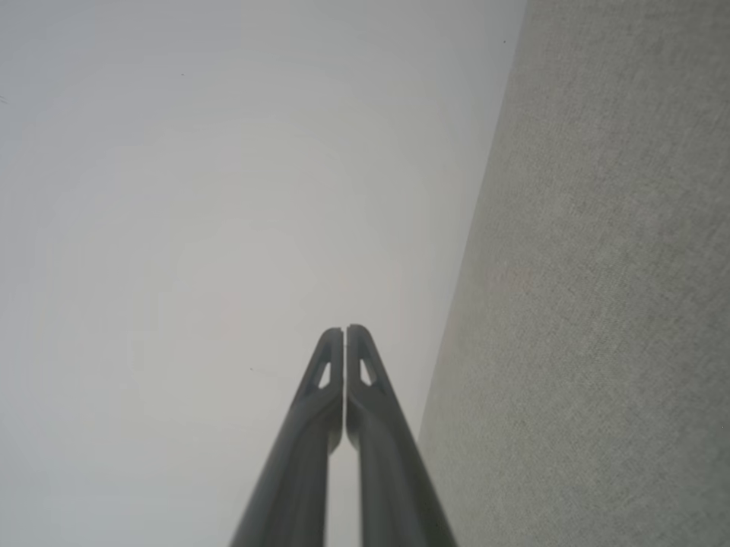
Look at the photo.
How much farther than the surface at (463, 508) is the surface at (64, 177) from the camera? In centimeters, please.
9.1
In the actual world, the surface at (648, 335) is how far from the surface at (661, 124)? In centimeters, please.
9.2
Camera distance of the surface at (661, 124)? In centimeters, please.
16.6
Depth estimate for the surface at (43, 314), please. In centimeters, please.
54.8
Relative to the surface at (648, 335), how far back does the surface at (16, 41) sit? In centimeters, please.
23.8
